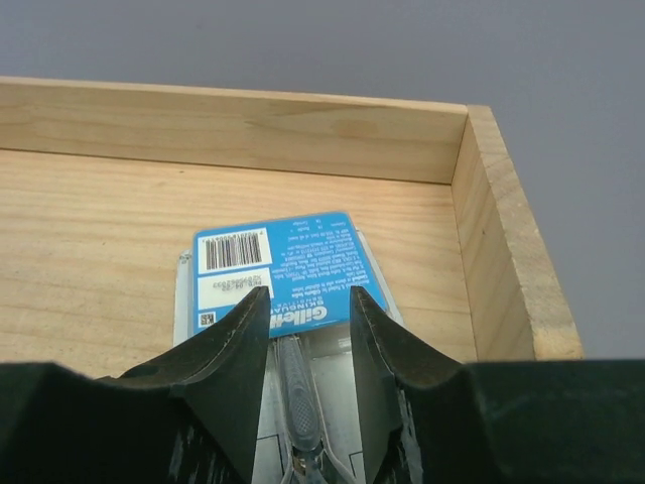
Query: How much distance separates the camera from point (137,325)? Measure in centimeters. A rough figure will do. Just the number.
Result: 19
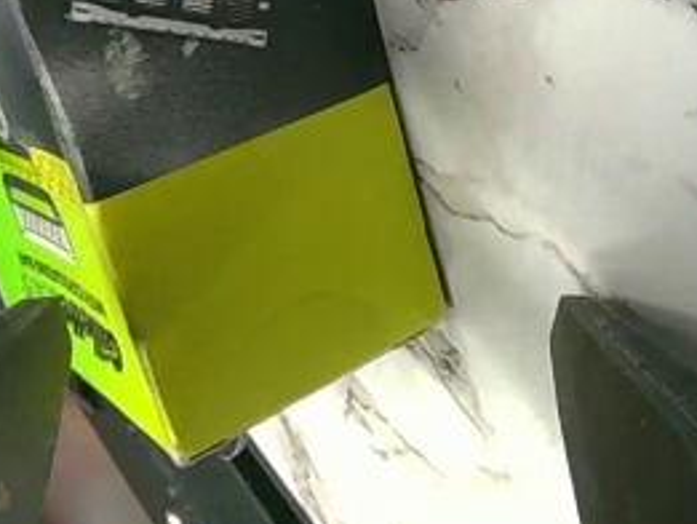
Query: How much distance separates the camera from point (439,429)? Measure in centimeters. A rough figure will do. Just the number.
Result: 21
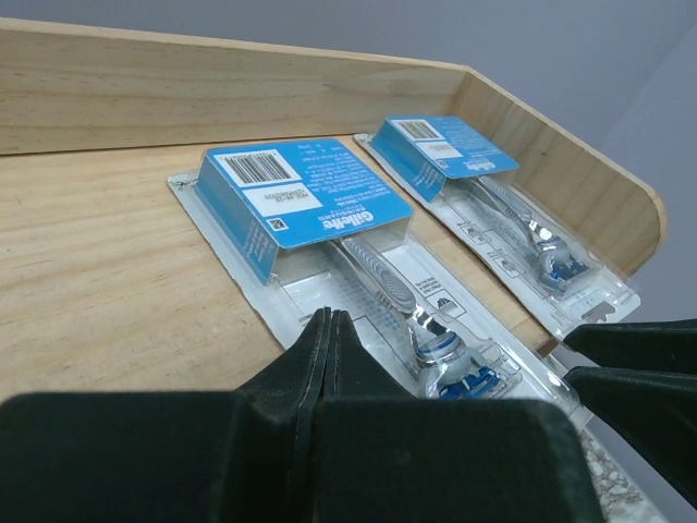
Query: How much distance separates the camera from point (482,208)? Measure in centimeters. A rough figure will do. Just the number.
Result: 28
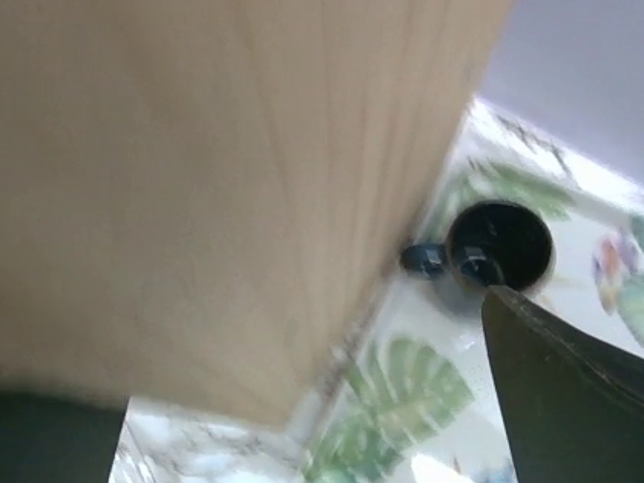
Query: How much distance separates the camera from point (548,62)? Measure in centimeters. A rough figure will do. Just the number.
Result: 41
